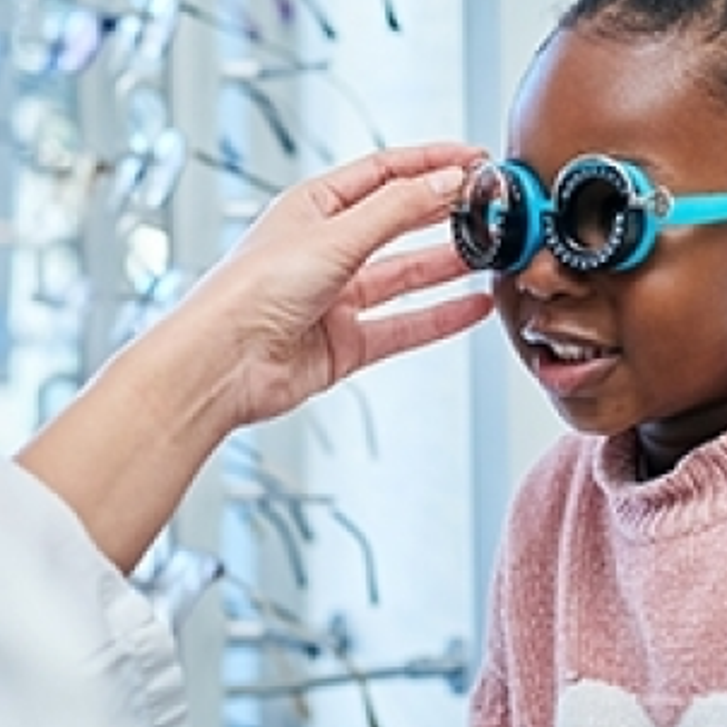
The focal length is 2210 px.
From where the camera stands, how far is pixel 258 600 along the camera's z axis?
2413mm

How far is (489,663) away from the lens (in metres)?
1.39

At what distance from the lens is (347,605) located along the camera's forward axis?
2672mm

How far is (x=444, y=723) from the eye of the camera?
97.0 inches

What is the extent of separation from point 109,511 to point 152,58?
0.95m

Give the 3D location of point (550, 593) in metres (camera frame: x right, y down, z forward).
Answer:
(0.11, 0.14, 1.34)

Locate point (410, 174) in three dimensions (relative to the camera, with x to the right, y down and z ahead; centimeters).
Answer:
(3, -12, 140)

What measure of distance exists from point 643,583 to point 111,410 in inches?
12.4

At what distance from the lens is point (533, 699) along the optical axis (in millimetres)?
1315

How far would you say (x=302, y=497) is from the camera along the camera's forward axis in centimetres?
233

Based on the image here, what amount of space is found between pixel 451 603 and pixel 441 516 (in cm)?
10

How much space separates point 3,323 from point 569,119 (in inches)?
101

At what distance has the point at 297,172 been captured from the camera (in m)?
2.68

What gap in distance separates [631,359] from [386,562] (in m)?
1.38

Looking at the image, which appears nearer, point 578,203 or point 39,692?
point 39,692

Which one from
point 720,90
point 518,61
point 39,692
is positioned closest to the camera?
point 39,692

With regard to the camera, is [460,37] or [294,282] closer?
[294,282]

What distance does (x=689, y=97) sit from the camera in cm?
121

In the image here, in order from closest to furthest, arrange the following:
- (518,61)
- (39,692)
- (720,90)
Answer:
(39,692) → (720,90) → (518,61)

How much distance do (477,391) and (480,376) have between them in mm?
15

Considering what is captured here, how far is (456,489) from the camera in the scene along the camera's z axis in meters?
2.43

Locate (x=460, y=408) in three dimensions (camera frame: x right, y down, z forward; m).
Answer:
(0.11, 0.05, 2.41)

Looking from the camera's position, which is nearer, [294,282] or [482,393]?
[294,282]
